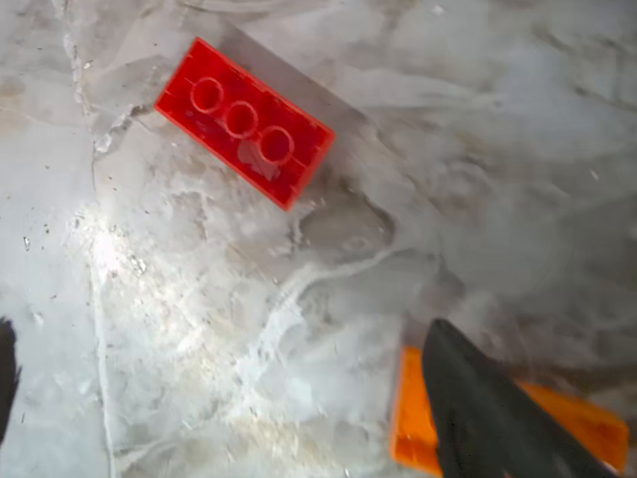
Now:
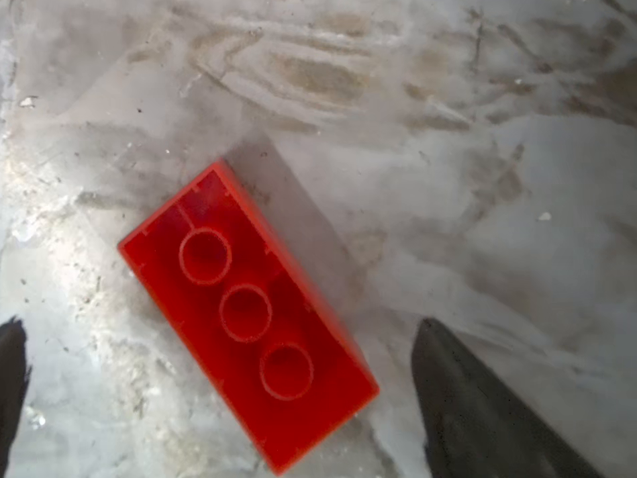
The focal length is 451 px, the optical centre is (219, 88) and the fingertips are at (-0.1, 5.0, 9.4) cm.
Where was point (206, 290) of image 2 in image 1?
[212, 114]
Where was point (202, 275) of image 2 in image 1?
[207, 106]
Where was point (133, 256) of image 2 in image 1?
[164, 108]
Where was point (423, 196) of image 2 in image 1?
[350, 27]
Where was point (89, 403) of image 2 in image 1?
[170, 242]
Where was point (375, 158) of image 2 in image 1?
[311, 16]
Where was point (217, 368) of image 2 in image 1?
[231, 159]
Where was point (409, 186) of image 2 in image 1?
[338, 25]
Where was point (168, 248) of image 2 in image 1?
[184, 98]
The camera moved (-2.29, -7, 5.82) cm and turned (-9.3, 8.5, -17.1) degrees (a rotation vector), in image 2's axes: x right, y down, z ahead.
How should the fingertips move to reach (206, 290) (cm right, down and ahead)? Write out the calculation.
In image 1: (212, 114)
Lens distortion: small
Corrected for the turn = (212, 114) rotated by (9.3, -8.5, 17.1) degrees = (149, 28)
Parallax in y = 28 - 290 = -262 px
Pixels from centre = 28 - 88 = -60 px
Depth = (focal length * move down - pixels from centre * move ahead) / parallax = (451 * (-7) - (-60) * 5.82) / (-262) = (-3157 - (-349.2)) / (-262) = -2807.8 / (-262) = 10.7 cm
Right of the camera ~ -0.3 cm
Down from the camera ~ 4.5 cm
From the fingertips = (right, down, depth) - fingertips = (-0.3, 4.5, 10.7) - (-0.1, 5.0, 9.4) = (-0.2, -0.5, 1.3) cm
Between the fingers? maybe
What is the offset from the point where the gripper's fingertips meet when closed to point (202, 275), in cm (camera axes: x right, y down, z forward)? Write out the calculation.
In image 1: (207, 106)
Lens distortion: small
Corrected for the turn = (207, 106) rotated by (9.3, -8.5, 17.1) degrees = (146, 19)
Parallax in y = 19 - 275 = -256 px
Pixels from centre = 19 - 88 = -69 px
Depth = (focal length * move down - pixels from centre * move ahead) / parallax = (451 * (-7) - (-69) * 5.82) / (-256) = (-3157 - (-401.58)) / (-256) = -2755.42 / (-256) = 10.8 cm
Right of the camera ~ -0.4 cm
Down from the camera ~ 4.2 cm
From the fingertips = (right, down, depth) - fingertips = (-0.4, 4.2, 10.8) - (-0.1, 5.0, 9.4) = (-0.3, -0.8, 1.4) cm
Between the fingers? no
